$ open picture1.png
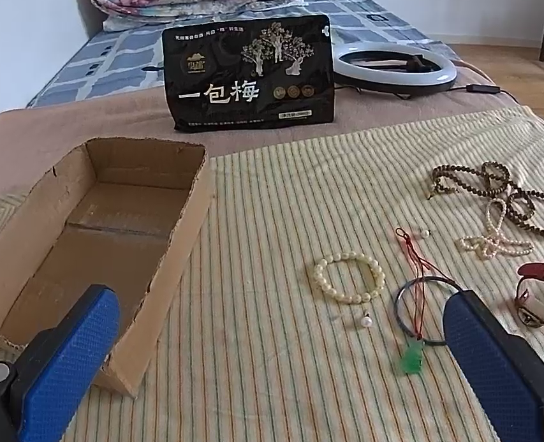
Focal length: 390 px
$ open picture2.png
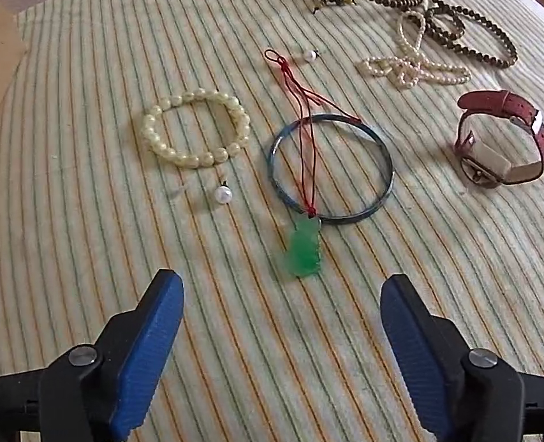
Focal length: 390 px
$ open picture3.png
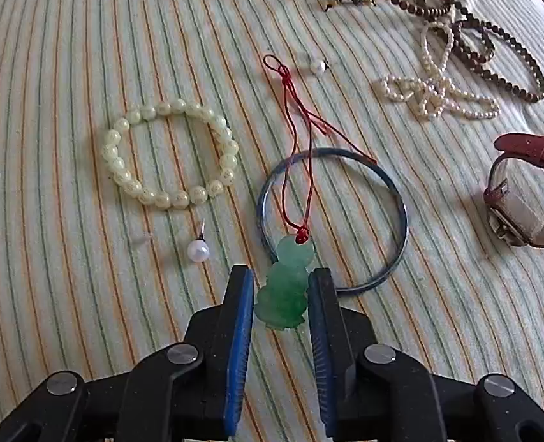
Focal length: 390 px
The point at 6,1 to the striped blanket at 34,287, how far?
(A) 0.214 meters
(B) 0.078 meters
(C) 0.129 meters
(A) 0.214 meters

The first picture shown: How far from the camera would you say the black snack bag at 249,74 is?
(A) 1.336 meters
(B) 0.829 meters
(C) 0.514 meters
(C) 0.514 meters

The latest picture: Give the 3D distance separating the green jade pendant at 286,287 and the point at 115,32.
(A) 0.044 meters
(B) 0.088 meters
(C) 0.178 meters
(C) 0.178 meters

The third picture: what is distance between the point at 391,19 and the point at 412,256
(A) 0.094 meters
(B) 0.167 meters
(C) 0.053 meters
(B) 0.167 meters

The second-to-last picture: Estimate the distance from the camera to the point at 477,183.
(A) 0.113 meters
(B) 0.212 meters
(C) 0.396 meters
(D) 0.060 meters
(B) 0.212 meters

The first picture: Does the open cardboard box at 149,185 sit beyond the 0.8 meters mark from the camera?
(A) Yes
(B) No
(B) No

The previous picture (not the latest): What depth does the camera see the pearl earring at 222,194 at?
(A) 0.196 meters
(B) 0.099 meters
(A) 0.196 meters

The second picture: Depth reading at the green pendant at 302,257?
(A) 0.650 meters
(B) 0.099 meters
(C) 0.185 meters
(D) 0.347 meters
(C) 0.185 meters

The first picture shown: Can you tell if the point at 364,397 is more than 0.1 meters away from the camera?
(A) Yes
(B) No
(A) Yes

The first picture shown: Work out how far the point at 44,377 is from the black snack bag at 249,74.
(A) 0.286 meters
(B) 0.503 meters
(B) 0.503 meters

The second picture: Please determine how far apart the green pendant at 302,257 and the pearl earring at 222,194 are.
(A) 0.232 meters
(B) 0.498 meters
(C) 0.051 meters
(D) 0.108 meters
(C) 0.051 meters

